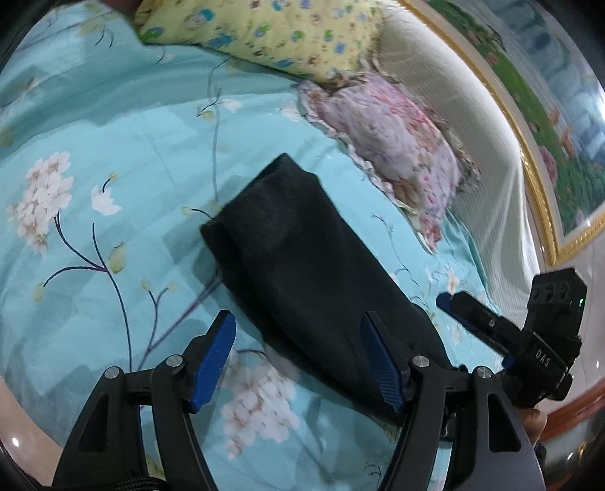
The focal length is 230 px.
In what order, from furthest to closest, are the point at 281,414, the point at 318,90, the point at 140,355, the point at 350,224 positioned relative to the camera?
the point at 318,90 → the point at 350,224 → the point at 281,414 → the point at 140,355

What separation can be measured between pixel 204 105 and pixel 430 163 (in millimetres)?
472

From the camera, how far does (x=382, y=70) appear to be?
41.3 centimetres

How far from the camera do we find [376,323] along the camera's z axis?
0.101 meters

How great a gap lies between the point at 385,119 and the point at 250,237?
0.442 metres

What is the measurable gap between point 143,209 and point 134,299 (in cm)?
6.3

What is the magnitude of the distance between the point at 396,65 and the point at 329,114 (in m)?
0.278

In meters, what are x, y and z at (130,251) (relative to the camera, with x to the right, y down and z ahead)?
(-0.104, -0.002, 0.117)

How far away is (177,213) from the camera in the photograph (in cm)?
15.1

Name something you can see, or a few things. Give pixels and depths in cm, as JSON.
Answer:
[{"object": "turquoise flowered bedsheet", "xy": [114, 159], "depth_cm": 12.6}, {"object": "white headboard", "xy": [484, 159], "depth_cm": 44.1}, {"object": "black pants", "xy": [303, 272], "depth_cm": 16.1}]

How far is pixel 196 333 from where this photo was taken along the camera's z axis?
0.124 metres

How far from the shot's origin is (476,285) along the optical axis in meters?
0.611

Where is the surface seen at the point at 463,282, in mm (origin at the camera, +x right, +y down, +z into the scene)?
(502, 85, 579)

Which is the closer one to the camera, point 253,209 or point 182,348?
point 182,348

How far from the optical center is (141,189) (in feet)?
0.448

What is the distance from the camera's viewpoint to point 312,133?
0.348 metres

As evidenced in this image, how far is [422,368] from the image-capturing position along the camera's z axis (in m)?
0.067

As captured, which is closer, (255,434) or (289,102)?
(255,434)
